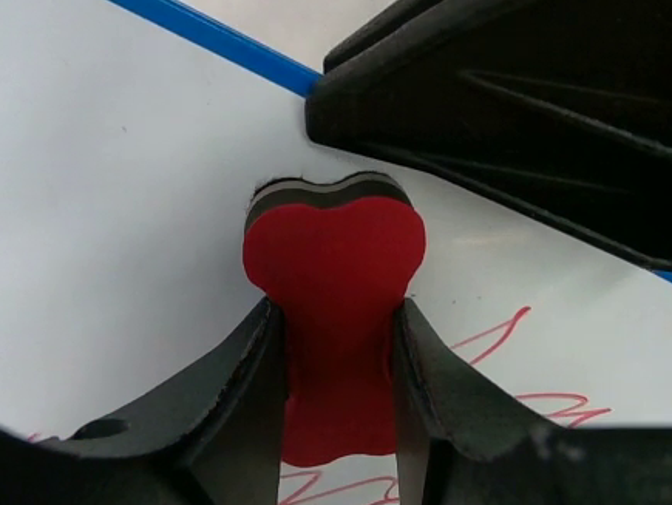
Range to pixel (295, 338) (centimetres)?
14.4
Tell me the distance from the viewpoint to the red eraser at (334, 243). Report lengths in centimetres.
13.4
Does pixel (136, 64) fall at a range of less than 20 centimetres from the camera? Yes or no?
Yes
